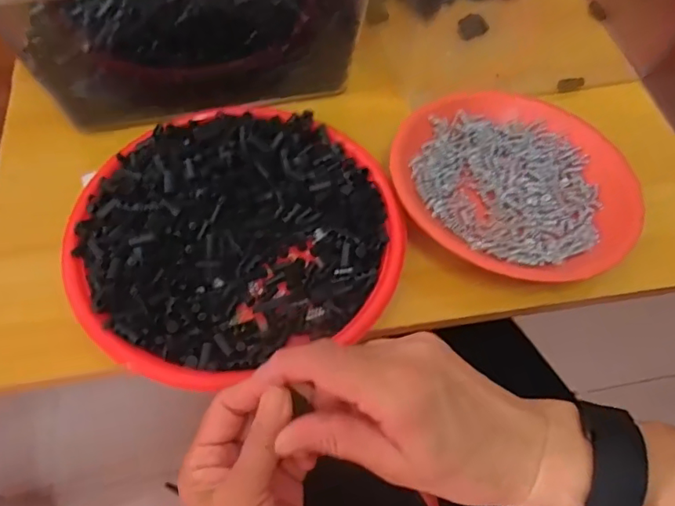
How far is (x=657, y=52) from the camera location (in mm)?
563

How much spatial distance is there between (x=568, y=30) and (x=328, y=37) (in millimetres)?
259

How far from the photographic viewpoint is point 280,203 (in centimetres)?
42.0

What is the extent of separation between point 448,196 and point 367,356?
22.0cm

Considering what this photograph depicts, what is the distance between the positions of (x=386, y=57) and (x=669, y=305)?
0.78 meters

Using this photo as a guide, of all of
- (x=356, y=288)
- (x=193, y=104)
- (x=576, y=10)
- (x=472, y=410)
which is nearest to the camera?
(x=472, y=410)

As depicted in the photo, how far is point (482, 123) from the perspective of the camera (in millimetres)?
485

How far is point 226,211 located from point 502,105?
0.869 ft

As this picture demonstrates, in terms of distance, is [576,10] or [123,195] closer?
[123,195]

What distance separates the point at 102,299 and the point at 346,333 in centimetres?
16.3

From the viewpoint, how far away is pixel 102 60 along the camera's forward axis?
42.5 centimetres

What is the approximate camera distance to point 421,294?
1.517ft

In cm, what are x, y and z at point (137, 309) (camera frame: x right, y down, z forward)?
(-13.3, 3.8, 36.5)

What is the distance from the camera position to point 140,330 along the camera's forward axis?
35.9 centimetres

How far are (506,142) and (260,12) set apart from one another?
23.2 cm

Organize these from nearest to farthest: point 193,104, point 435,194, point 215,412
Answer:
1. point 215,412
2. point 435,194
3. point 193,104

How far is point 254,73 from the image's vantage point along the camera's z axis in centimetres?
47.6

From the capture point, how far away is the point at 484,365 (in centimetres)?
53.7

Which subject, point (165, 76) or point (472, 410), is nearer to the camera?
point (472, 410)

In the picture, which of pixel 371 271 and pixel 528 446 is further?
pixel 371 271

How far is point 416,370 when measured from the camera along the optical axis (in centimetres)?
24.7

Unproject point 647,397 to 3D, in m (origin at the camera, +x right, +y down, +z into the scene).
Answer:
(0.522, 0.244, 0.922)

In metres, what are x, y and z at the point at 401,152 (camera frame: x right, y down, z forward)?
(0.051, -0.081, 0.441)
